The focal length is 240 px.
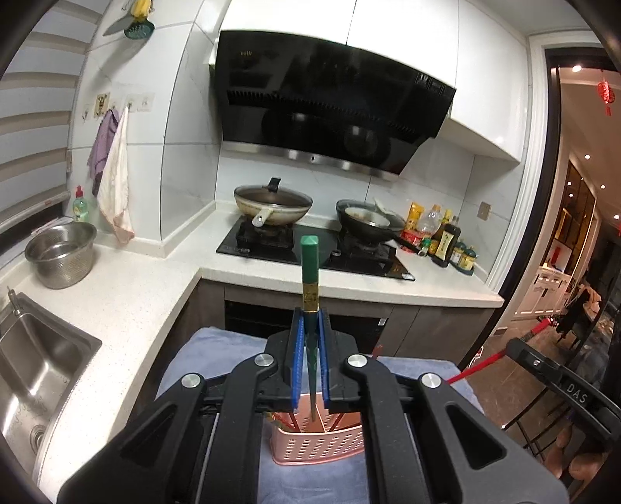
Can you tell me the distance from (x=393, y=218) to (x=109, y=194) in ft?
3.56

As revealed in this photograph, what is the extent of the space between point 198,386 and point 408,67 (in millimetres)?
961

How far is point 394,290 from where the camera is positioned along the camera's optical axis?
79.5 centimetres

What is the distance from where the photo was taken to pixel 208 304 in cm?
75.4

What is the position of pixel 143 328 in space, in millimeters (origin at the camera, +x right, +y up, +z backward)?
(-361, -165, -403)

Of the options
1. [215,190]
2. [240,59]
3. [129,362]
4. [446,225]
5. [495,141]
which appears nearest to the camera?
[129,362]

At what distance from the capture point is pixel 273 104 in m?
0.83

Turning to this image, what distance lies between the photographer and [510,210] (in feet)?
2.86

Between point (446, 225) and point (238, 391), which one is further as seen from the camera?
point (446, 225)

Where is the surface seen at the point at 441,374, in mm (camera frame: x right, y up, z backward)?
(346, -324, -501)

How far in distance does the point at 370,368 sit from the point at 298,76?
2.939 ft

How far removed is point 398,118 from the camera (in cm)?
77.7

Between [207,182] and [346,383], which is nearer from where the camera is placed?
[346,383]

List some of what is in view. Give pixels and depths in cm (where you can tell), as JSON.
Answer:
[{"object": "sink", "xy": [35, 372]}, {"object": "steel colander", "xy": [62, 252]}, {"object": "green chopstick", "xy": [310, 271], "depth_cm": 9.9}, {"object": "blue towel", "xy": [217, 345], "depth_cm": 49.5}, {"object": "pink perforated utensil basket", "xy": [318, 438], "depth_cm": 23.6}, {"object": "desk", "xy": [128, 295], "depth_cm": 47.1}]

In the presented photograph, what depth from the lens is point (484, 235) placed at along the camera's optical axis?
106.7 centimetres

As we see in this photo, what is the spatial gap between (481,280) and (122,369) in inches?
57.96

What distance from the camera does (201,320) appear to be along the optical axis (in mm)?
780

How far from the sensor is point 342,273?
83.1cm
